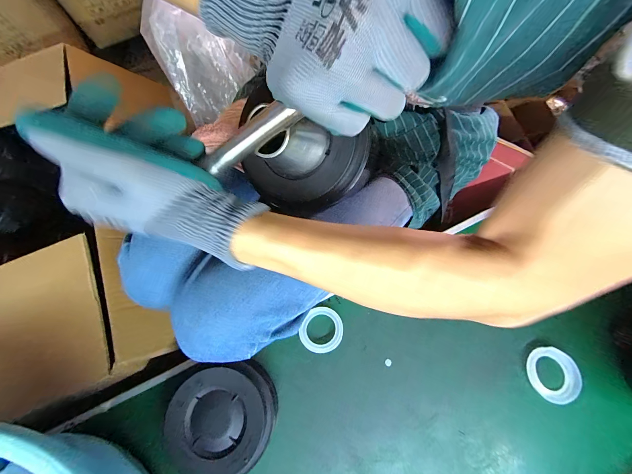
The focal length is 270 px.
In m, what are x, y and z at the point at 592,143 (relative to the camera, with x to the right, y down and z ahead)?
(0.116, -0.039, 0.114)

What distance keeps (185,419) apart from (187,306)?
0.15m

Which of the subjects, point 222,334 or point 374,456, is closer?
point 222,334

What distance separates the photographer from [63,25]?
1.19 meters

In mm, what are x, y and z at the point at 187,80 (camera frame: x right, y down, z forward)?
(-244, -296, 517)

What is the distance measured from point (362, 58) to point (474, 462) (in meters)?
0.42

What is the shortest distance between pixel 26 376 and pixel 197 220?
421mm

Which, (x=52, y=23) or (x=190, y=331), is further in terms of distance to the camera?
(x=52, y=23)

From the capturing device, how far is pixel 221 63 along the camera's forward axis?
1.554 ft

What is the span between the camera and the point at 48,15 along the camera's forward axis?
3.712ft

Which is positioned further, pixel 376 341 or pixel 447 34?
pixel 376 341

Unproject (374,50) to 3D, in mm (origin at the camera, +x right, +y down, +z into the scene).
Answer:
(28, -89, 131)

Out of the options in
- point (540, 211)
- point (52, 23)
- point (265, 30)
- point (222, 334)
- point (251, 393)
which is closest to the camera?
point (540, 211)

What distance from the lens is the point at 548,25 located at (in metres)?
0.12

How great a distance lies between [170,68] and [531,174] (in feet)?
1.95

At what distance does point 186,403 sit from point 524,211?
0.36 meters

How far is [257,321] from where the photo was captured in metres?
0.25

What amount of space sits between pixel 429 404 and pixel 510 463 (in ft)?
0.34

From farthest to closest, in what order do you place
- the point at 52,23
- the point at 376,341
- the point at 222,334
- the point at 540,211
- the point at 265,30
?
the point at 52,23
the point at 376,341
the point at 222,334
the point at 265,30
the point at 540,211

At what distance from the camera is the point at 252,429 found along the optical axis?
29.9cm

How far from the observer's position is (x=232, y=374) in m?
0.32

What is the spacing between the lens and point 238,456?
293 mm

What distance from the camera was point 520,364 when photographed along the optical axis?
1.138 ft
